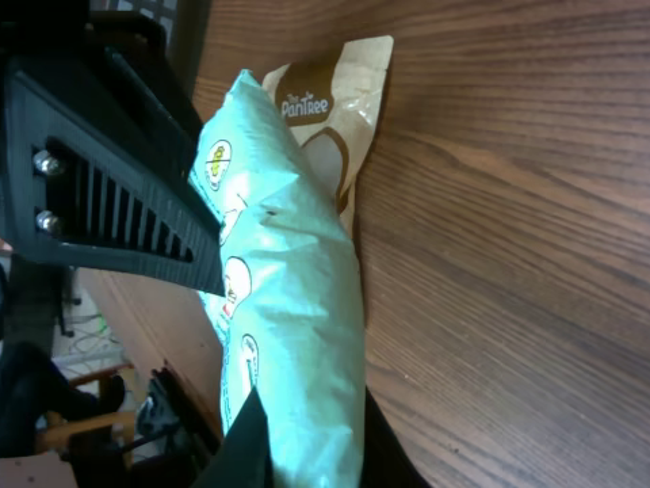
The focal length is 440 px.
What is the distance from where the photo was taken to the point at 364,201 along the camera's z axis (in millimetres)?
339

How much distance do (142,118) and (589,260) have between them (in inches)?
8.75

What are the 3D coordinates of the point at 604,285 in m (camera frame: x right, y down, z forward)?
(0.144, 0.021, 0.224)

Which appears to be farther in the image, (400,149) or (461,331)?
(400,149)

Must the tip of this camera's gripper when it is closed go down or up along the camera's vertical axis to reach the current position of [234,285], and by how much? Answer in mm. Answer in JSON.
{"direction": "up", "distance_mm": 26}

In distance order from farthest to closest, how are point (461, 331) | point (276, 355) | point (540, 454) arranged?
point (461, 331)
point (540, 454)
point (276, 355)

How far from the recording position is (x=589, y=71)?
0.757 ft

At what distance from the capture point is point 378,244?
33.0 centimetres

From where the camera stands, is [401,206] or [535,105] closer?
[535,105]

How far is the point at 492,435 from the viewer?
0.872 feet

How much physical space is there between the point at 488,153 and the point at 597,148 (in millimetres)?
60

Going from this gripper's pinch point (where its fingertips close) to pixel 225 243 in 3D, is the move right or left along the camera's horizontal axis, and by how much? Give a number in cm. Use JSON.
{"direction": "left", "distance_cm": 2.3}

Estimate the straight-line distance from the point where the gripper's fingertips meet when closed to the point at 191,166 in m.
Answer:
0.08

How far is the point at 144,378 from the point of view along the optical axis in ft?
2.07

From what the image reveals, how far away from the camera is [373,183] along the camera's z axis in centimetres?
33.4

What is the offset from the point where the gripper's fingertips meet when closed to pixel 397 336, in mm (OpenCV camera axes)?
(52, 32, 222)

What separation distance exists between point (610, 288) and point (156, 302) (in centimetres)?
54.2

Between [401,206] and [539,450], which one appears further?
[401,206]

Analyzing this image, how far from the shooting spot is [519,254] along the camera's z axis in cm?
25.6

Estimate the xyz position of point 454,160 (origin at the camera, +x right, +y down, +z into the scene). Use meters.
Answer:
(0.085, -0.054, 0.286)

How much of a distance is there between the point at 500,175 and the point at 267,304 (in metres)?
0.22

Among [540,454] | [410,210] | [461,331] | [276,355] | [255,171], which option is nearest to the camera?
[276,355]

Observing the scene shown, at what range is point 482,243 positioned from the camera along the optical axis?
0.27m

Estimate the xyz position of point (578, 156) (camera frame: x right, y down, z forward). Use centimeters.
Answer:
(13.6, -4.7, 23.4)

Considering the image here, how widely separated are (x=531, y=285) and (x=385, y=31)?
8.35 inches

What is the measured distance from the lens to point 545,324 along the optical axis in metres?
0.24

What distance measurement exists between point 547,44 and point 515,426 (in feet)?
0.72
